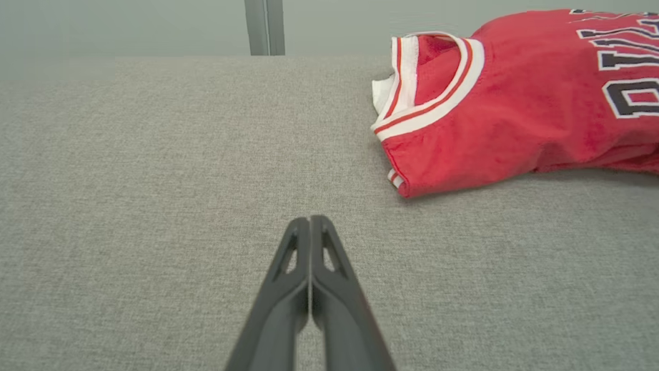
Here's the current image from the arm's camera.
The range from the camera to the spot at pixel (342, 93) is 32.8 centimeters.
The spot at pixel (646, 161) is at a depth of 24.2 centimeters.
The photo places the spot at pixel (553, 362) at a depth of 16.1 centimeters.
As far as I can tell, the spot at pixel (577, 161) is 23.4 centimeters from the camera.
The distance from the camera to the spot at pixel (226, 157) is 24.5 centimeters.
